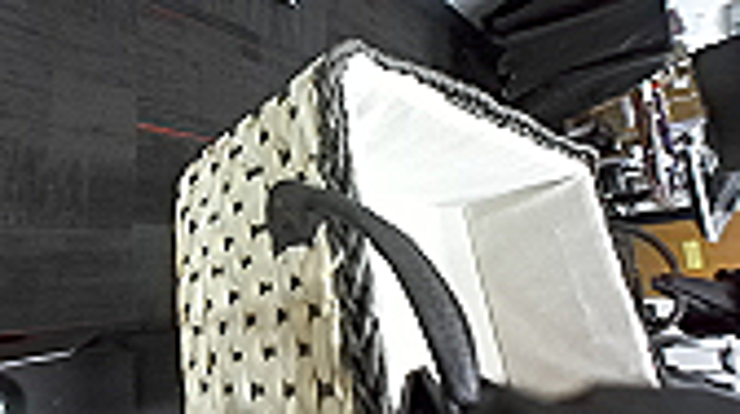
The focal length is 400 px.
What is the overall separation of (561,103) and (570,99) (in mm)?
34

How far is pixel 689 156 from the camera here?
2.053 m

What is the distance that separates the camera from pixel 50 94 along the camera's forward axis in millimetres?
801

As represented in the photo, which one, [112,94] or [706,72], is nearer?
[112,94]

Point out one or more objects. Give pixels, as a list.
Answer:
- basket [257, 297]

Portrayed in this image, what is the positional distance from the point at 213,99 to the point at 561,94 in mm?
1219

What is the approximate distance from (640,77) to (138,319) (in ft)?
5.506

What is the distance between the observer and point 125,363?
1.933ft

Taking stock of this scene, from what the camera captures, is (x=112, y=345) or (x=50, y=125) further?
(x=50, y=125)

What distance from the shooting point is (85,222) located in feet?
2.658

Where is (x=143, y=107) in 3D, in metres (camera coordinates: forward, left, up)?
(0.934, 0.526, 0.261)

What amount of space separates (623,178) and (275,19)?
3.499m

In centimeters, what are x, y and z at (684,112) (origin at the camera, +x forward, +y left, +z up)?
(197.7, -161.3, 53.2)

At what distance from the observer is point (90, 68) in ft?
2.837

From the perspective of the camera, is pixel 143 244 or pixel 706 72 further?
pixel 706 72

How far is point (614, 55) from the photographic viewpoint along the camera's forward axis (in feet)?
4.484

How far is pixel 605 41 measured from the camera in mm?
1376

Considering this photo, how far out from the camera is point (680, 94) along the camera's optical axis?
78.31 inches
